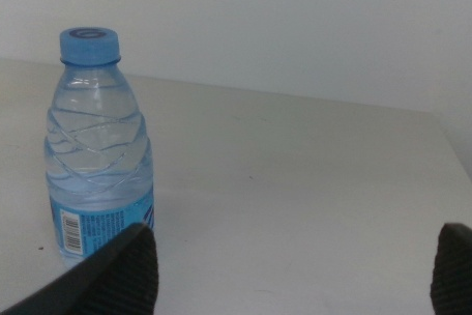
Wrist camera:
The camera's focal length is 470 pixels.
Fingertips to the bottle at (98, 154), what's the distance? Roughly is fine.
The gap from the gripper tips to the bottle at (98, 154) is around 8 inches.

